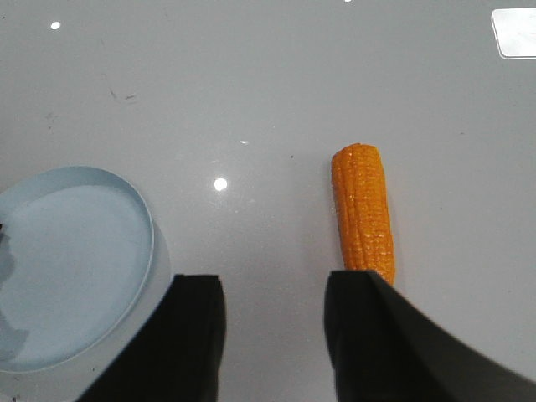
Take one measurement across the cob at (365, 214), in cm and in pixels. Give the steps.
Real span ≈ 4.0 cm
Edge pixels: (337, 218), (389, 211)
Span in pixels = sqrt((389 - 337)^2 + (218 - 211)^2) = 52 px
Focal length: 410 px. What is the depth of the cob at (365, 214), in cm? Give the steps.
Depth = focal length * real span / span in pixels = 410 * 4.0 / 52 = 31.5 cm
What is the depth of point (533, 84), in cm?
41.4
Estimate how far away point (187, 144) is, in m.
0.425
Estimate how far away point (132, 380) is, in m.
0.074
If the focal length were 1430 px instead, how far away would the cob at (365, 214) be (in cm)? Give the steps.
Depth = focal length * real span / span in pixels = 1430 * 4.0 / 52 = 110.0 cm
